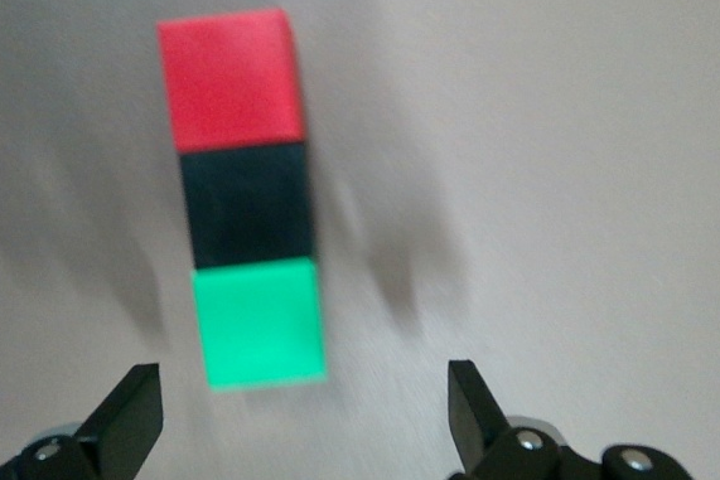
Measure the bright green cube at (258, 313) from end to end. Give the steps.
Physical size ≈ 3.4 cm
Edges: (253, 264), (266, 384)
Size in the image = sqrt((266 - 253)^2 + (384 - 264)^2) = 121 px
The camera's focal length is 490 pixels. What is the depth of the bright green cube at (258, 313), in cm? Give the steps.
Depth = focal length * physical size / size in the image = 490 * 3.4 / 121 = 13.8 cm
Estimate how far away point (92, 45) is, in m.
0.164
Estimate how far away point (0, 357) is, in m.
0.174
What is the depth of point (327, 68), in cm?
16.9
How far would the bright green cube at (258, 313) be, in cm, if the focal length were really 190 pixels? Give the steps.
Depth = focal length * physical size / size in the image = 190 * 3.4 / 121 = 5.3 cm
